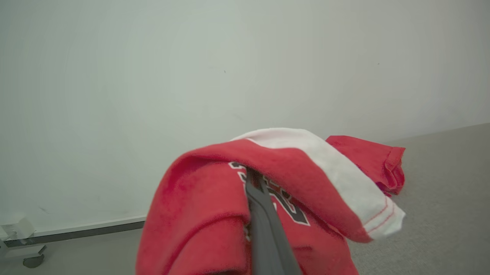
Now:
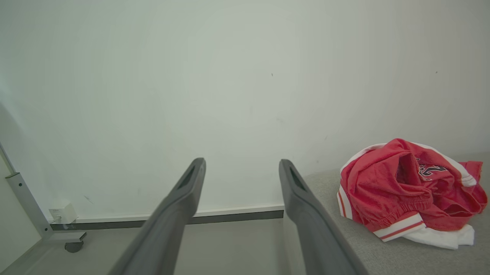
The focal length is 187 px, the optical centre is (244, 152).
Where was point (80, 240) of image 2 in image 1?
[40, 254]
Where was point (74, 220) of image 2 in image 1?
[32, 234]
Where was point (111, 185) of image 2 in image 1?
[66, 194]
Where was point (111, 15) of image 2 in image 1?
[45, 12]
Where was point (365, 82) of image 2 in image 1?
[314, 74]
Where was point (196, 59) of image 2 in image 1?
[143, 56]
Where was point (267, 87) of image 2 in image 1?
[219, 82]
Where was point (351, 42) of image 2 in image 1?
[298, 35]
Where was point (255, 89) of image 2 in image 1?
[208, 85]
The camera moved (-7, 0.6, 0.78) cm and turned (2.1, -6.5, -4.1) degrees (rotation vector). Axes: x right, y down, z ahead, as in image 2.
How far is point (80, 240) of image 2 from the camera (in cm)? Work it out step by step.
Match in image 1: (40, 254)
Lens distortion: too large to triangulate
Estimated depth: about 74.9 cm
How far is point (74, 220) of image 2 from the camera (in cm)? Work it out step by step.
Match in image 1: (32, 234)
Lens distortion: too large to triangulate
Estimated depth: about 86.6 cm
